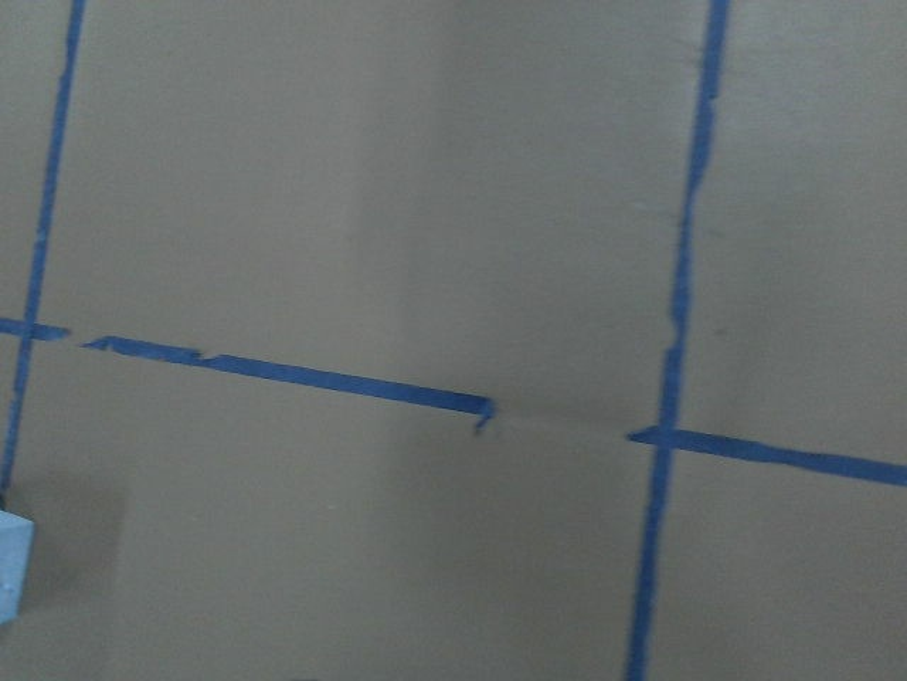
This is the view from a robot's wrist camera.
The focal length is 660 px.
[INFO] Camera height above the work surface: 342 mm.
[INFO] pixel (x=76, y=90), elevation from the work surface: 0 mm.
